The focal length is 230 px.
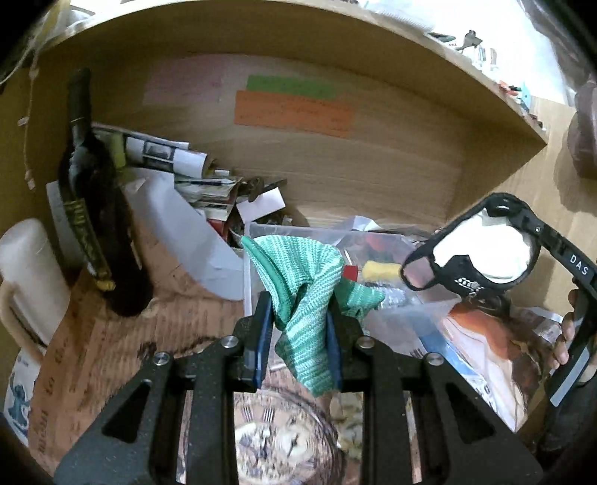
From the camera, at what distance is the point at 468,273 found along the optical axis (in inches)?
6.54

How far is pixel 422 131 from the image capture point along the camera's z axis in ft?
1.259

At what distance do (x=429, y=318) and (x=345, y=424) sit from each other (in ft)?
0.527

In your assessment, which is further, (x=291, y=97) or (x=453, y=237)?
(x=291, y=97)

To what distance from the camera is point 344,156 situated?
400 mm

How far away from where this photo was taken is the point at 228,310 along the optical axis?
10.36 inches

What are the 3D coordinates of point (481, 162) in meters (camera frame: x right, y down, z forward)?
(0.415, -0.177, 0.375)

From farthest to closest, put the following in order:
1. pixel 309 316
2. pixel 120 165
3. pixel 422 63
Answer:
pixel 120 165, pixel 422 63, pixel 309 316

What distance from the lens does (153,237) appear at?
220 millimetres

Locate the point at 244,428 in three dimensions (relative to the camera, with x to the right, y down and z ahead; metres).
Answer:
(-0.046, 0.160, 0.143)

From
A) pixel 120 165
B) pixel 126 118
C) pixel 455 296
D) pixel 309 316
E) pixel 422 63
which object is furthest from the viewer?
pixel 126 118

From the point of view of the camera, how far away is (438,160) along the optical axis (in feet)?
1.386

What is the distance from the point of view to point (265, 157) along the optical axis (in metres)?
0.382

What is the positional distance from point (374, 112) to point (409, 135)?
0.306 feet

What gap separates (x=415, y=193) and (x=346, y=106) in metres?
0.249

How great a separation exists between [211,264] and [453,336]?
0.370 m

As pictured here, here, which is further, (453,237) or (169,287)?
(169,287)

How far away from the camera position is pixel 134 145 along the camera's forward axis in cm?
21.1

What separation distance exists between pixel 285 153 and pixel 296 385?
0.352 metres

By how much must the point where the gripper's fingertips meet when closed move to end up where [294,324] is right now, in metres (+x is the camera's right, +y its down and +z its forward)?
(-0.002, 0.003, -0.032)

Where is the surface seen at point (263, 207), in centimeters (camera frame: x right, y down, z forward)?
(-5.4, -5.1, 35.1)

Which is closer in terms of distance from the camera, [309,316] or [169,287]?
[309,316]

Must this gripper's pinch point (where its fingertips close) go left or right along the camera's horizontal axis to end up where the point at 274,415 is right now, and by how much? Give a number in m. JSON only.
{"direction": "left", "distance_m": 0.021}

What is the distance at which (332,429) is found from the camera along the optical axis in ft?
0.497

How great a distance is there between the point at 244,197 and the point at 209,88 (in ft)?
0.659

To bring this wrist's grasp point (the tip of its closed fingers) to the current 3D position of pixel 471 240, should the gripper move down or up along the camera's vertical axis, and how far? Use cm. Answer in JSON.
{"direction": "up", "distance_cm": 3.5}

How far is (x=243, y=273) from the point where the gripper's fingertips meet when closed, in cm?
20.5
